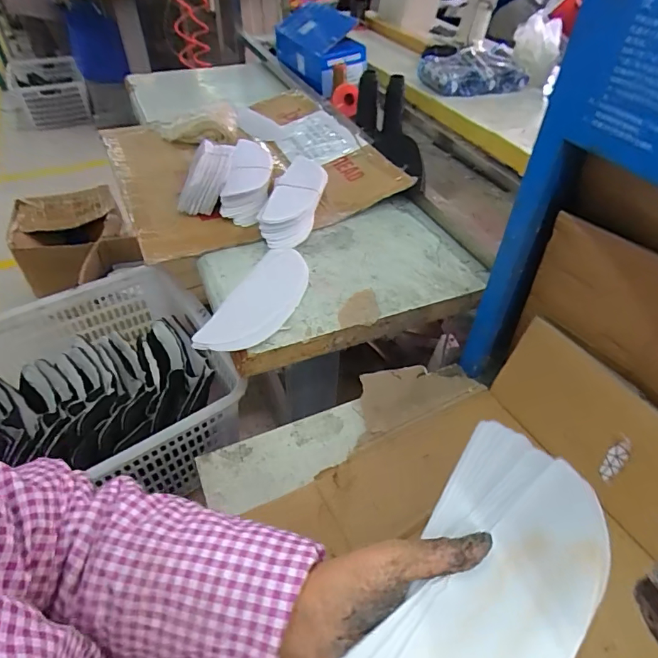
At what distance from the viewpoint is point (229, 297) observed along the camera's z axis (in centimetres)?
64.6

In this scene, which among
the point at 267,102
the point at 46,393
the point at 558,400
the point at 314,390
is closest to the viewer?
the point at 558,400

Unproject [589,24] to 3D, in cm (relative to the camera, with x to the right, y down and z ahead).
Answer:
(19.6, -23.0, 35.0)

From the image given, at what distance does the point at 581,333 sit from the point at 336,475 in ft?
1.03

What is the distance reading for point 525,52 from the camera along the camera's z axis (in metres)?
1.17

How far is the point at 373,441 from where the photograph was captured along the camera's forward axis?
0.55 metres

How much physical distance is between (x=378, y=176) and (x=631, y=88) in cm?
54.8

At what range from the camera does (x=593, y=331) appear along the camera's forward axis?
501mm

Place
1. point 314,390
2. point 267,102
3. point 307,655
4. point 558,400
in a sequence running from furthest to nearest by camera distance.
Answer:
1. point 267,102
2. point 314,390
3. point 558,400
4. point 307,655

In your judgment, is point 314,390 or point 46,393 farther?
point 314,390

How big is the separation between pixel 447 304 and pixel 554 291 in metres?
0.18

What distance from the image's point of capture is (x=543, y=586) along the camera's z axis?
27.1cm

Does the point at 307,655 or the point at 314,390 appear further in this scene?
the point at 314,390

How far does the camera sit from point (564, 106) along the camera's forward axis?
1.298 feet

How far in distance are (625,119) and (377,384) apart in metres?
0.37

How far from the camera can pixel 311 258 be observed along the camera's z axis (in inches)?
28.80

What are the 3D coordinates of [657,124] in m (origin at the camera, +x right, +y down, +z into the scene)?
(0.233, -0.145, 0.329)

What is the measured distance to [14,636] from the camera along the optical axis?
0.21 m

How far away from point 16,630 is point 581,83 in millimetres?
511

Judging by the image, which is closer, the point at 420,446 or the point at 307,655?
the point at 307,655

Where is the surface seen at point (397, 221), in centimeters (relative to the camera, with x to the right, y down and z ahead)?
(12.1, -18.8, 81.5)

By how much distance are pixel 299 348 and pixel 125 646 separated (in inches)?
14.79

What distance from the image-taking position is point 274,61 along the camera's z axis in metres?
1.46
